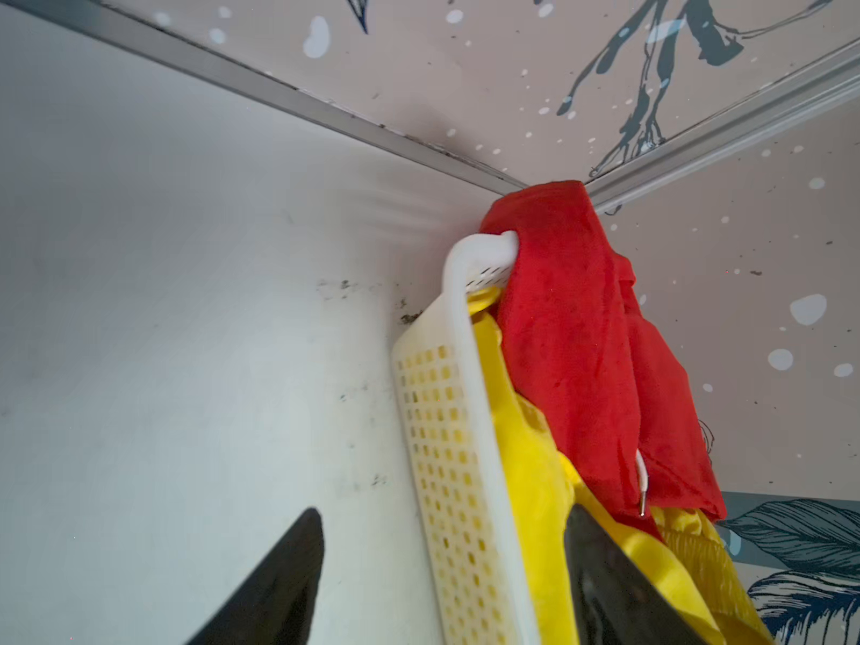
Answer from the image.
### How far must you still advance to be level with the basket near (453, 391)?
The basket near (453, 391): 9.1 centimetres.

